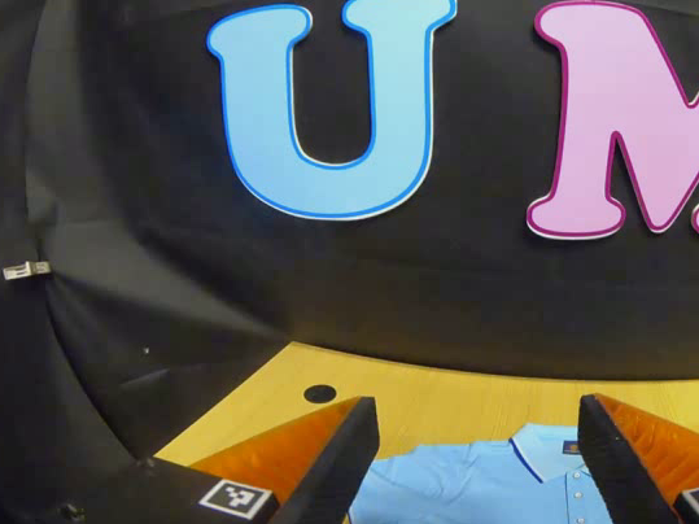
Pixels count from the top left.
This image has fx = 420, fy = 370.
### From this vantage point, how far off is the surface at (x=266, y=119)?
(a) 50.1 cm (b) 32.4 cm
a

### From this vantage point, how far off is the surface at (x=326, y=178)?
(a) 51.2 cm (b) 26.0 cm (c) 198.9 cm (d) 100.9 cm
a

### From this vantage point, how far off is the surface at (x=550, y=441)?
(a) 47.9 cm (b) 27.3 cm
a

### From this vantage point, how far off is the surface at (x=455, y=236)?
(a) 49.8 cm (b) 31.2 cm
a

### From this vantage point, how far off is the surface at (x=274, y=415)?
(a) 62.1 cm (b) 110.1 cm
a

